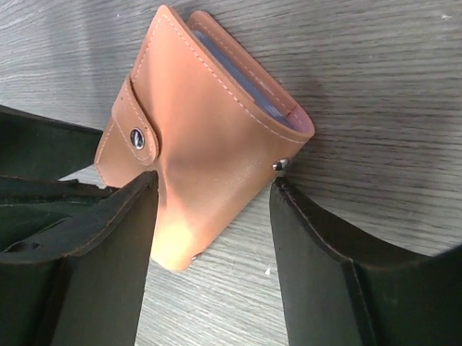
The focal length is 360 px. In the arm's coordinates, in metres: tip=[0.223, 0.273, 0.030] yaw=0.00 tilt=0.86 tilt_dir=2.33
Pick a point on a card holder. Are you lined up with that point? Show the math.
Card holder: pixel (186, 121)
Spot straight below the gripper: (212, 184)
Offset right in the image ≈ -0.008 m
Offset up in the image ≈ 0.026 m
Image right, in the arm's axes = (cos(yaw), sin(yaw)) = (cos(0.00), sin(0.00)) = (1.000, 0.000)
Image up, in the arm's axes = (-sin(yaw), cos(yaw)) = (0.000, 1.000)
Move = offset right × image right + offset up × image up = -0.008 × (1.000, 0.000) + 0.026 × (0.000, 1.000) = (-0.008, 0.026) m
Target = tip + move = (0.223, 0.273) + (-0.008, 0.026) = (0.215, 0.299) m
Length of the move = √((-0.008)² + 0.026²) = 0.027 m
Lined up (within 0.02 m)? 0.027 ≥ 0.02, so no
